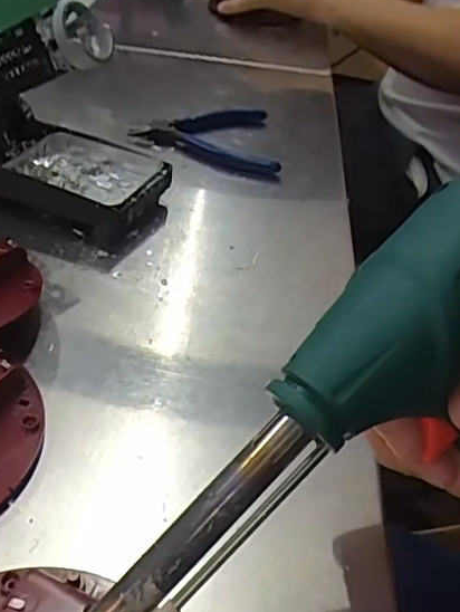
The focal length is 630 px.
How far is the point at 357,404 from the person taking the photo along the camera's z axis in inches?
6.66

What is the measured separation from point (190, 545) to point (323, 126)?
0.517m

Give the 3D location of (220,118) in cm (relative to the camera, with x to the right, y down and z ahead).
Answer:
(-0.9, -16.4, 56.8)

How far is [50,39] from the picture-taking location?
0.374 metres

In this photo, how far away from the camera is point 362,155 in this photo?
2.959 feet

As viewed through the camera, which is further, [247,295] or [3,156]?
[3,156]

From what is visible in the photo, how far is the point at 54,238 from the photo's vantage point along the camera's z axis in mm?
404

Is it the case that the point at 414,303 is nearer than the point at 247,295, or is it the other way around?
the point at 414,303

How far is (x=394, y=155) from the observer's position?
914 mm

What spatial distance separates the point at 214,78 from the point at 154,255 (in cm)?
38.3

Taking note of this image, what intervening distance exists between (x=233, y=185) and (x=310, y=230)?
77 mm

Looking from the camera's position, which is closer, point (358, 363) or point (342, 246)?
point (358, 363)

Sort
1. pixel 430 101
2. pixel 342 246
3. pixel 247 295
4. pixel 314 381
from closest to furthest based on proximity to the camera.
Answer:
pixel 314 381 → pixel 247 295 → pixel 342 246 → pixel 430 101

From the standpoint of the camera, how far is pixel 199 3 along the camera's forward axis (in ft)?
3.057

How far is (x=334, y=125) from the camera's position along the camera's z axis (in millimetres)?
614

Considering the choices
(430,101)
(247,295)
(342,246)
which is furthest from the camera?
(430,101)

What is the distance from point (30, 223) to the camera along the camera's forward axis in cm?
41.7

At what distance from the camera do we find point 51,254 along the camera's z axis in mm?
396

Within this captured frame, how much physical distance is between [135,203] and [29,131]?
0.120 meters

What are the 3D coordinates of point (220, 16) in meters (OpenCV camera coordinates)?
(-0.014, -0.392, 0.886)

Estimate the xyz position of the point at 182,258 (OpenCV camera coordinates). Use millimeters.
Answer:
(-30, -30, 403)

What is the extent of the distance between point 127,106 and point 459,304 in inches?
20.02

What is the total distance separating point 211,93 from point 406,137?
14.28 inches
